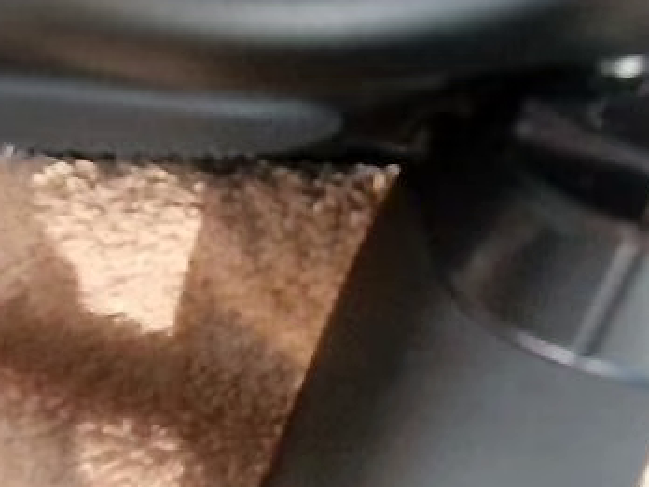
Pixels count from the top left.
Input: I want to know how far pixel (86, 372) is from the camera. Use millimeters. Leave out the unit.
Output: 69
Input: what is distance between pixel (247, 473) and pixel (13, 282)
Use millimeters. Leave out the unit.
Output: 39
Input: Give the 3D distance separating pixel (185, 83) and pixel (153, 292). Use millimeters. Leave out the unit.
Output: 27
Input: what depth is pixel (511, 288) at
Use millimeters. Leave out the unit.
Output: 53
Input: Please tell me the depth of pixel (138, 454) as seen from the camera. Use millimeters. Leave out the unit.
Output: 68
